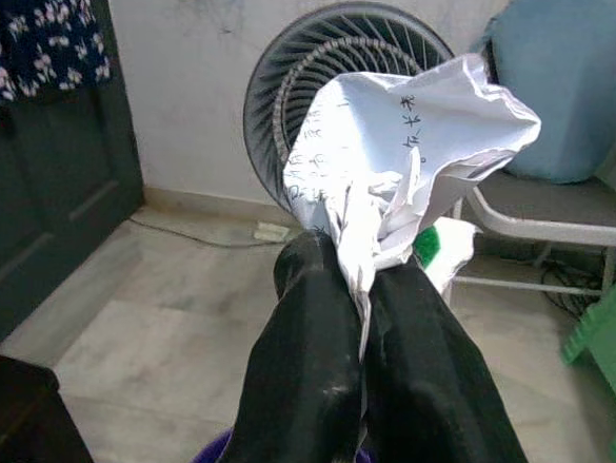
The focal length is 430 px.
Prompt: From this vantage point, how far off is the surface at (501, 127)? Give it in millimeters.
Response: Somewhere near 86 mm.

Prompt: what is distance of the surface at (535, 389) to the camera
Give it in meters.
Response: Looks like 0.956 m.

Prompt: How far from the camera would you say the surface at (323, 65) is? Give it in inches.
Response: I'd say 18.4 in.

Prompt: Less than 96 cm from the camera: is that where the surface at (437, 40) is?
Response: Yep

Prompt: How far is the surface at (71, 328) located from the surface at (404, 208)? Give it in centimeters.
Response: Estimated: 116.9 cm.

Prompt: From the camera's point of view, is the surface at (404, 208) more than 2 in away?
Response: Yep

